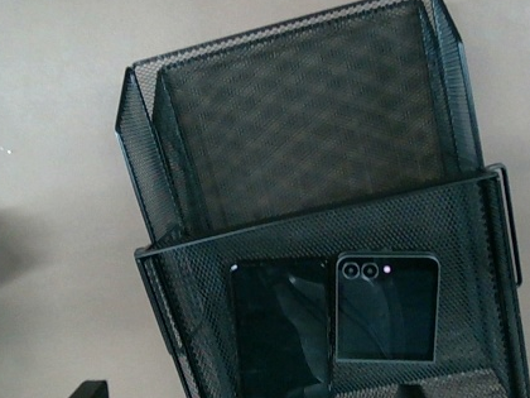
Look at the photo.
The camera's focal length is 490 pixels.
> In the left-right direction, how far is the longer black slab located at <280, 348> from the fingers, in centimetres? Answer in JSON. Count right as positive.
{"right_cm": 0.6}
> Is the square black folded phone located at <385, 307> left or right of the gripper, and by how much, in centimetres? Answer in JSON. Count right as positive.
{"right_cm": 8.0}
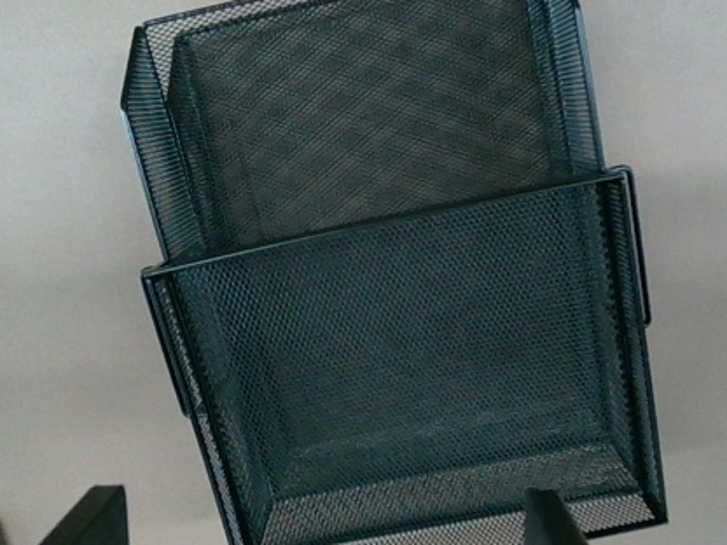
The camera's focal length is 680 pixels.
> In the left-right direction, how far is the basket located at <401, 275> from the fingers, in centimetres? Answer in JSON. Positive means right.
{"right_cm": 3.2}
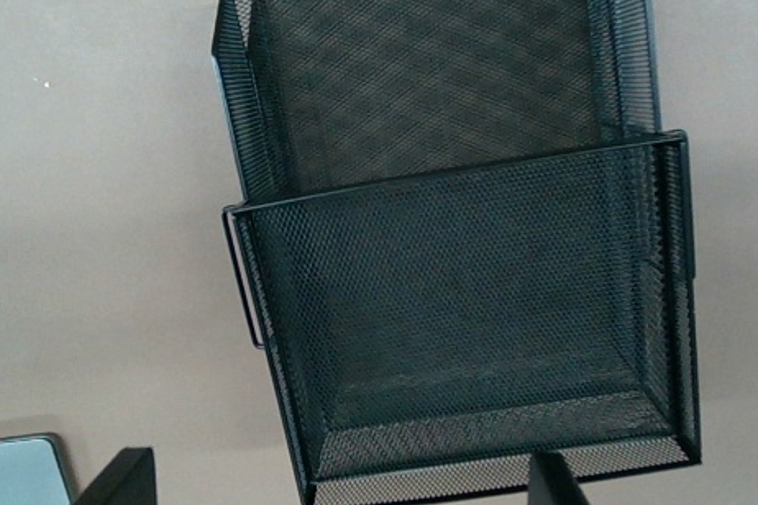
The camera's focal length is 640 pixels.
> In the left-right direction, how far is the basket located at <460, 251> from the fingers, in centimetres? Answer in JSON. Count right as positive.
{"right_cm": 6.9}
